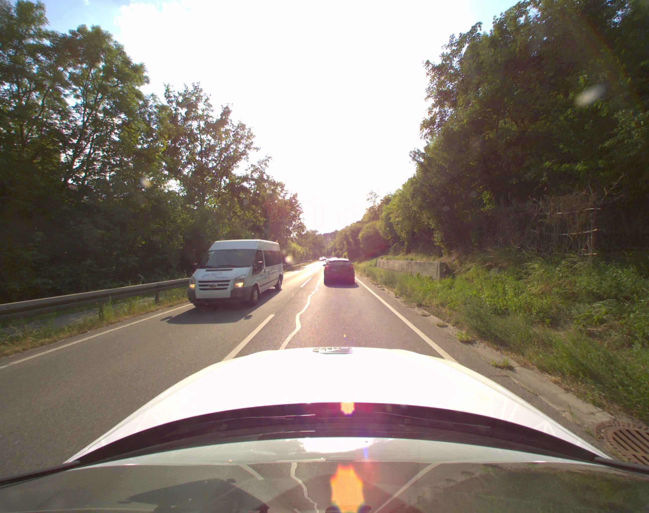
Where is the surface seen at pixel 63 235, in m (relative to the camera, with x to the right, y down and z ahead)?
(-10.34, -0.77, 9.47)

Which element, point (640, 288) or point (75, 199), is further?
point (75, 199)

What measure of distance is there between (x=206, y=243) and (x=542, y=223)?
59.4 ft

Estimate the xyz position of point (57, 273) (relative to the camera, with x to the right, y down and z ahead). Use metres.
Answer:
(-9.87, 0.68, 8.81)

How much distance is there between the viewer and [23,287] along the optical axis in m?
7.69

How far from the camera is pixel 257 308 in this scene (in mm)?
7339

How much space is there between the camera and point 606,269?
548cm

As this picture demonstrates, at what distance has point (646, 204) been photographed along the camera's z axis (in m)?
6.02

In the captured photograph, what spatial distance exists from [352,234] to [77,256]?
4162 cm

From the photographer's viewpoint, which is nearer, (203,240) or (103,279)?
(103,279)

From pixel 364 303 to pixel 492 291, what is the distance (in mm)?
3573

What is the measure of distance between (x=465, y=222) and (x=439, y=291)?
5.88 meters

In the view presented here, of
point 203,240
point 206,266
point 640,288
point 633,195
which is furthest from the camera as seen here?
point 206,266

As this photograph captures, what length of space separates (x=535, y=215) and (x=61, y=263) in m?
16.7

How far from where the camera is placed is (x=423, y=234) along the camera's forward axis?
1827 cm

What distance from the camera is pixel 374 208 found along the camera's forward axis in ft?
156

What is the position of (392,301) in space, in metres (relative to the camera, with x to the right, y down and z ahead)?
(2.13, 1.53, 8.09)

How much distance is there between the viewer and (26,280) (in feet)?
26.4

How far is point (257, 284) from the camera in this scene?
31.5ft

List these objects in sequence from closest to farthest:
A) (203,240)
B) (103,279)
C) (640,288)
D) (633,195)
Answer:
1. (640,288)
2. (633,195)
3. (103,279)
4. (203,240)

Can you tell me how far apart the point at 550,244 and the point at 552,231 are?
375 mm

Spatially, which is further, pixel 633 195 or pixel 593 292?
pixel 633 195

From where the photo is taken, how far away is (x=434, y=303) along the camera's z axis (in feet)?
24.6
